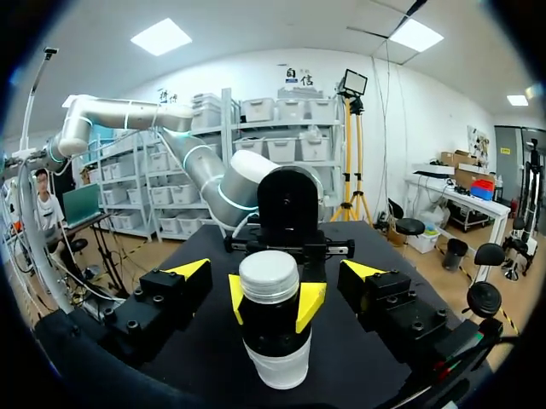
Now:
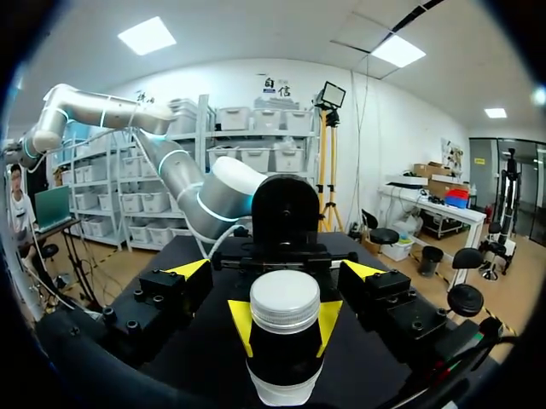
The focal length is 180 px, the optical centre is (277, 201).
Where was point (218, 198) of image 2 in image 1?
[237, 189]
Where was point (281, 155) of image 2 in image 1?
[307, 144]
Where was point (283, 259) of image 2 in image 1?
[285, 243]
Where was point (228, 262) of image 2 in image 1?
[237, 245]
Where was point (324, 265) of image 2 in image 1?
[321, 250]
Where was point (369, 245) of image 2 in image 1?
[395, 236]
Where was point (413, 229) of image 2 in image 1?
[440, 220]
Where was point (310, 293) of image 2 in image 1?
[288, 267]
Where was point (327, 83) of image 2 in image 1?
[347, 70]
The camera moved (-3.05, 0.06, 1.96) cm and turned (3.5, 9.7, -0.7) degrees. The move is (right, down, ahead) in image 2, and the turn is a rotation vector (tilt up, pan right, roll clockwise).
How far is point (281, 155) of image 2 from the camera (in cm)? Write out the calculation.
In image 1: (307, 144)
Lens distortion: small
Without the rotation = (307, 144) rotated by (-3.5, -9.7, 0.7) degrees = (277, 157)
Parallax in x = 277 - 281 = -4 px, too small to triangulate
Depth by eye ≈ 166.6 cm
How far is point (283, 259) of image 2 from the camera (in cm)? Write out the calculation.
In image 1: (285, 243)
Lens distortion: small
Without the rotation = (285, 243) rotated by (-3.5, -9.7, 0.7) degrees = (254, 255)
Parallax in x = 254 - 283 = -29 px
Pixels from centre = 254 - 277 = -23 px
Depth = (focal length × move right - pixels from centre × move ahead) / parallax = (180 × (-3.05) - (-23) × 1.96) / (-29) = (-549 - (-45.08)) / (-29) = -503.92 / (-29) = 17.4 cm
